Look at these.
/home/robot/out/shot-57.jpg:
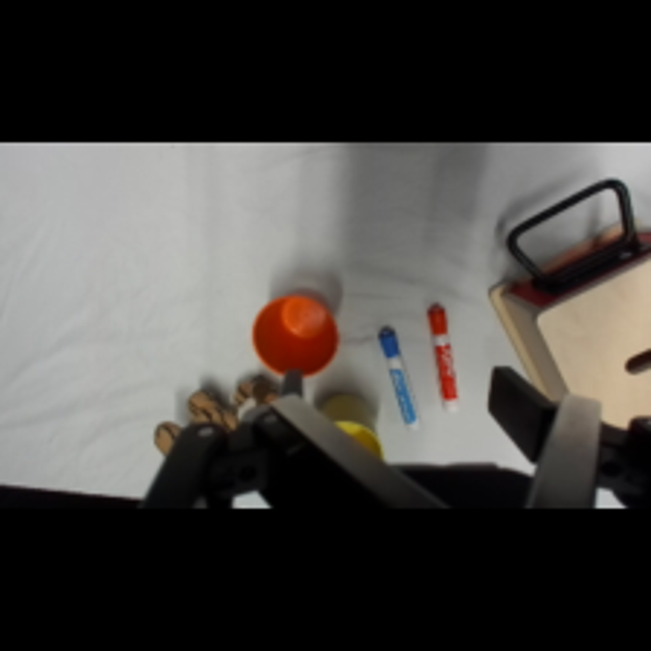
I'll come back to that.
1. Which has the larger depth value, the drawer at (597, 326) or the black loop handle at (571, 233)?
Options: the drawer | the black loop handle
the black loop handle
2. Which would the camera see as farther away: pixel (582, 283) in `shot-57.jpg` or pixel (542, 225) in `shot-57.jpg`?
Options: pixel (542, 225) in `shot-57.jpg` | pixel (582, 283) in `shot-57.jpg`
pixel (542, 225) in `shot-57.jpg`
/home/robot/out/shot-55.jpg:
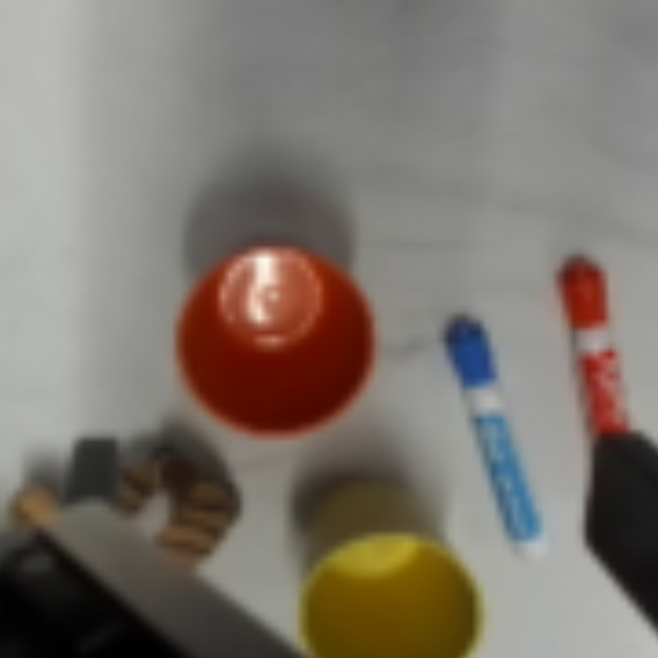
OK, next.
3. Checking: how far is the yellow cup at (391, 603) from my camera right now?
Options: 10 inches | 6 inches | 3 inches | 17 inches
17 inches
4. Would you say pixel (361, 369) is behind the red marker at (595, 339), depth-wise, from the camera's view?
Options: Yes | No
No
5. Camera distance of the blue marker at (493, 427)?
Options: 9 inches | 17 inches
17 inches
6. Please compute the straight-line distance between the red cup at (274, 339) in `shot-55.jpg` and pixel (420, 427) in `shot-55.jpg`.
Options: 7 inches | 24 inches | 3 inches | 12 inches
3 inches
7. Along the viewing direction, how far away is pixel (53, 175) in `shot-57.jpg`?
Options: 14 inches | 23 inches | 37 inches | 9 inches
14 inches
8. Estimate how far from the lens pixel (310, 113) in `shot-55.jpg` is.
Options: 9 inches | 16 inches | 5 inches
16 inches
